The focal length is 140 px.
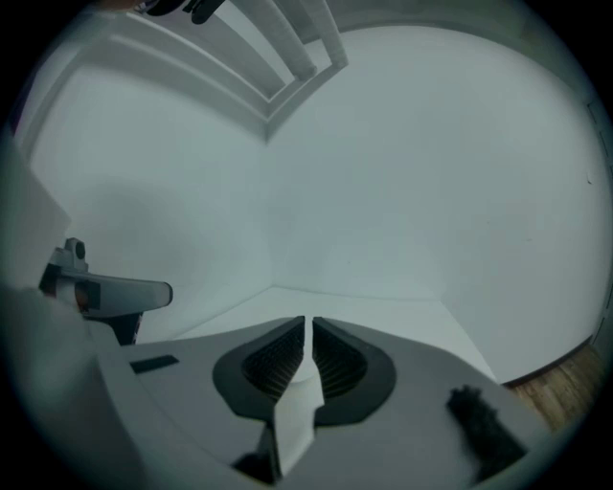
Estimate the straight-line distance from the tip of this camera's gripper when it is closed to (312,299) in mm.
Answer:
516

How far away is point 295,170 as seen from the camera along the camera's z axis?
0.656 metres

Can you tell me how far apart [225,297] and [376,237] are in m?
0.646

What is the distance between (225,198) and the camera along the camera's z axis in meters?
0.527

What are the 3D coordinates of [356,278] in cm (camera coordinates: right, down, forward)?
(20.4, 14.0, 58.0)

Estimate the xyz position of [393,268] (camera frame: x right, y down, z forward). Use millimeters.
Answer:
(335, 94, 519)

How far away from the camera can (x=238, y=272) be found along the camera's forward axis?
0.585 m

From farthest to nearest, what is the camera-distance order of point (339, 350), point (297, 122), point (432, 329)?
point (297, 122), point (432, 329), point (339, 350)

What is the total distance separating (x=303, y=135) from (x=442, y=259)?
83.1 cm

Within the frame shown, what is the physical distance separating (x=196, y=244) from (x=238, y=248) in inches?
7.31

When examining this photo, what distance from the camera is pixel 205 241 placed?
0.454 meters

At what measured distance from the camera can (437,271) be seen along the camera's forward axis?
1.465 feet

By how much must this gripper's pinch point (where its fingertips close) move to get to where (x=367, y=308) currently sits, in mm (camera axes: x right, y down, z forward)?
(223, 182, 377)

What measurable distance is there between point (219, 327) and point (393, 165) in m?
0.858

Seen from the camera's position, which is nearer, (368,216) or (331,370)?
(331,370)

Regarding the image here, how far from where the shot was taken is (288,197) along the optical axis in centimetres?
68.2

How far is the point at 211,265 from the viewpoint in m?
0.471

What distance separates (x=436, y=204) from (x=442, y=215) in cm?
4.9

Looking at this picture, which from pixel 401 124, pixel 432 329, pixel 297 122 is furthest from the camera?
pixel 297 122

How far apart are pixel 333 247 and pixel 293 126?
0.664 meters

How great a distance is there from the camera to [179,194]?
1.193 ft

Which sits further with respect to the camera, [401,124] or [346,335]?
[401,124]

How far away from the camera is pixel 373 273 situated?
0.553m

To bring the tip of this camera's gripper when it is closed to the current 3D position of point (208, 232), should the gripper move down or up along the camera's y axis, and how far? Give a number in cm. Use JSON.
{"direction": "up", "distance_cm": 9.8}

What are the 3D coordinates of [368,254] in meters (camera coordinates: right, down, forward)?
(0.241, 0.038, 0.555)

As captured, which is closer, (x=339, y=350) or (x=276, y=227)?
(x=339, y=350)

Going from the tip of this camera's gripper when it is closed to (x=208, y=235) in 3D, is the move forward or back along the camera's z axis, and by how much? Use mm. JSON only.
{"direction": "forward", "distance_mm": 359}
